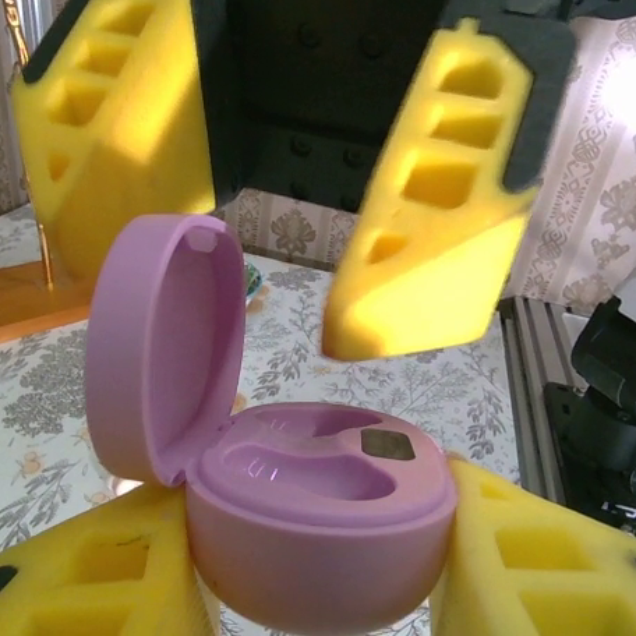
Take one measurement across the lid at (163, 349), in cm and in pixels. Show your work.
Actual size ≈ 3.5 cm
Edges: (147, 480), (180, 216)
Size in the image = sqrt((180 - 147)^2 + (480 - 216)^2) = 266 px
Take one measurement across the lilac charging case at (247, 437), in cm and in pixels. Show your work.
Actual size ≈ 5.6 cm
Edges: (98, 282), (412, 608)
Size in the image = sqrt((412 - 98)^2 + (608 - 282)^2) = 453 px
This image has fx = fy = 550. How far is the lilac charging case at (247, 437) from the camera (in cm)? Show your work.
Distance = focal length * actual size / size in the image = 550 * 5.6 / 453 = 6.8 cm
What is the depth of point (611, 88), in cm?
62.7
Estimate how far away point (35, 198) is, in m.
0.095
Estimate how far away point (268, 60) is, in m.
0.141
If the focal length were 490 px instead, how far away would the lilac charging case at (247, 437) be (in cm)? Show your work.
Distance = focal length * actual size / size in the image = 490 * 5.6 / 453 = 6.1 cm
